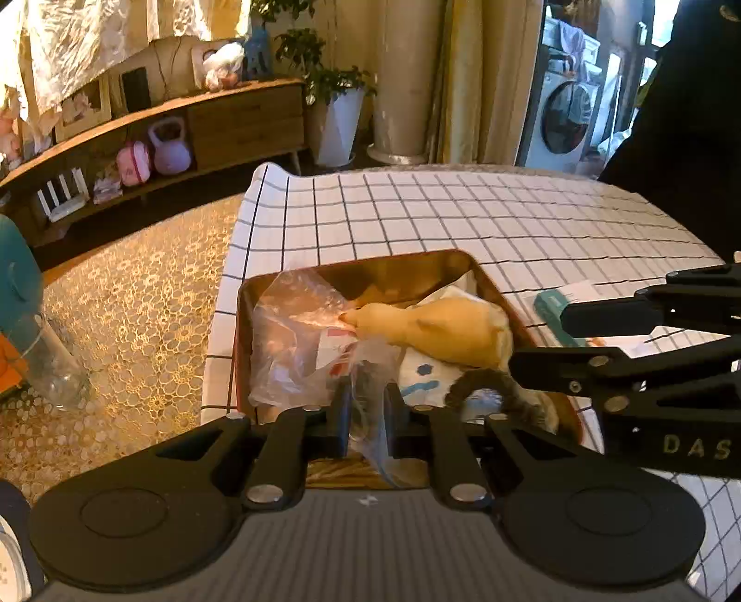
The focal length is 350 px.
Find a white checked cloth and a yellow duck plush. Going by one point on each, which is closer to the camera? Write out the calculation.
White checked cloth: at (538, 233), depth ≈ 41.3 cm
Yellow duck plush: at (451, 329), depth ≈ 20.3 cm
Comparison: 20.3 < 41.3
Answer: yellow duck plush
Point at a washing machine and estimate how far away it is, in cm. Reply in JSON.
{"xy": [564, 114], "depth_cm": 149.4}
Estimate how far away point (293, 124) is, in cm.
135.7
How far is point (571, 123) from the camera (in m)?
1.55
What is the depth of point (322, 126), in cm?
143.2
